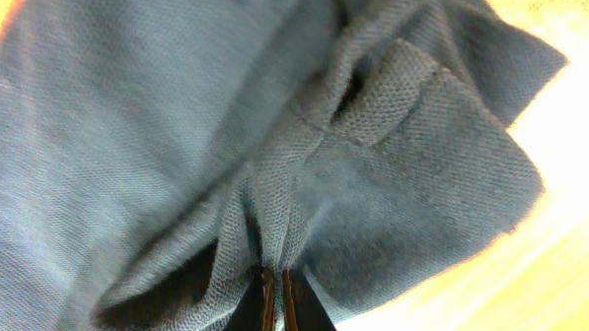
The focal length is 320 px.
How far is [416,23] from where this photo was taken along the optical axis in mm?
95

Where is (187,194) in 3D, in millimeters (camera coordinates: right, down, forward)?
(-38, 10, 111)

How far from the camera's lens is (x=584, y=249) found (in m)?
0.130

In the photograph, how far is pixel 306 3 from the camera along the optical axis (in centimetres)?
9.5

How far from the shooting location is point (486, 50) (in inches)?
3.90

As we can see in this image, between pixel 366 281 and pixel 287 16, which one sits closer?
pixel 287 16

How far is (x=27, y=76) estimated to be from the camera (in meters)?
0.098

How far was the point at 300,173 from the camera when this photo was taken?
10.4 centimetres

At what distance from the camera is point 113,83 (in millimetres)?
99

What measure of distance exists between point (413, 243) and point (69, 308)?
0.452 ft

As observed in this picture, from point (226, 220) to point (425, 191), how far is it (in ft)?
0.216

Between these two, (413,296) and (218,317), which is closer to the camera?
(218,317)

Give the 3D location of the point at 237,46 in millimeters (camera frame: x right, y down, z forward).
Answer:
(-18, -37, 99)

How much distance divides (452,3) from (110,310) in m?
0.158

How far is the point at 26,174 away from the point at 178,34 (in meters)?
0.073

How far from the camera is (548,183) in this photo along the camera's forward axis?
120 millimetres

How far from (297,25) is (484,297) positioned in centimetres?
13.1

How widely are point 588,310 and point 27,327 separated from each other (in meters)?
0.235

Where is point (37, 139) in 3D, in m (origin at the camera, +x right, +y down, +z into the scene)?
(-0.086, -0.009, 0.104)

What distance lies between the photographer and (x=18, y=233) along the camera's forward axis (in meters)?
0.115

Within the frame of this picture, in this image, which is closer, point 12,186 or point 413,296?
point 12,186
